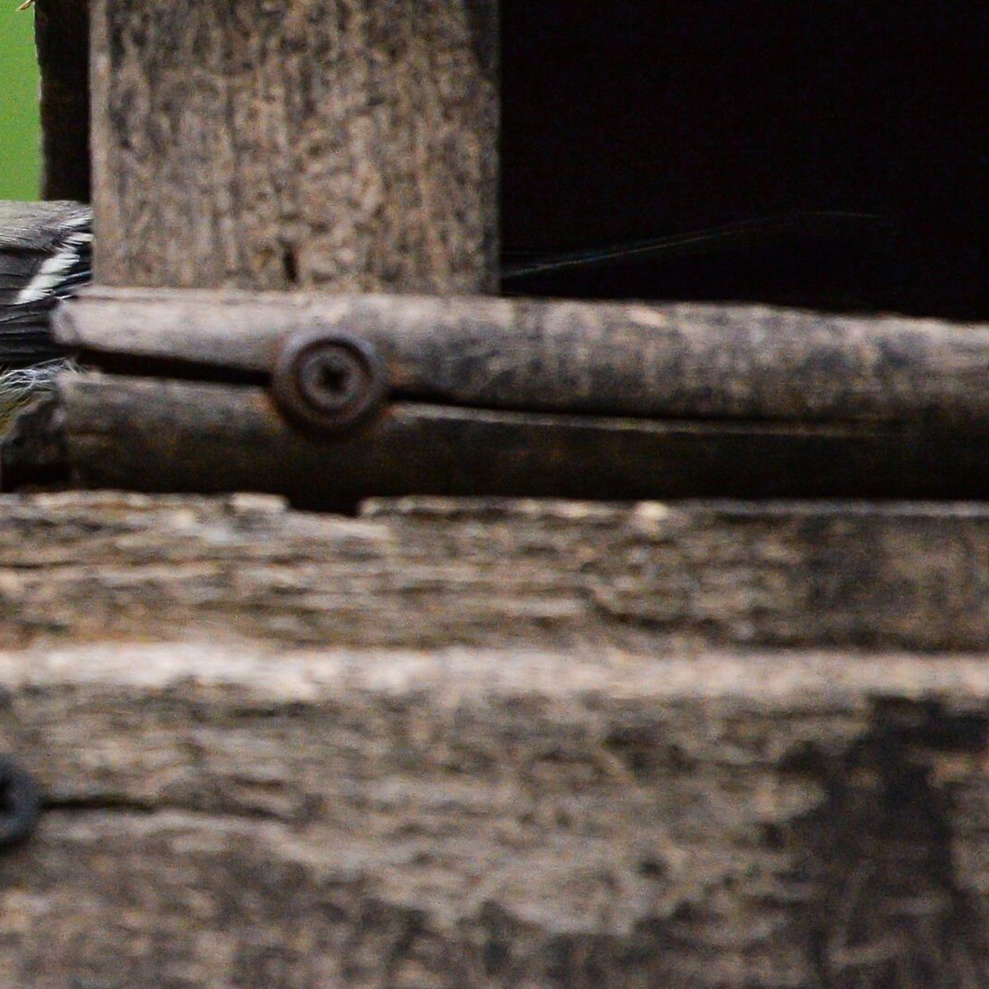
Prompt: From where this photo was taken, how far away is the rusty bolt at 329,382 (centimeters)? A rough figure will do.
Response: 31 cm.

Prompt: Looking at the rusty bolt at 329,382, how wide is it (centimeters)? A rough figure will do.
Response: 1 cm.

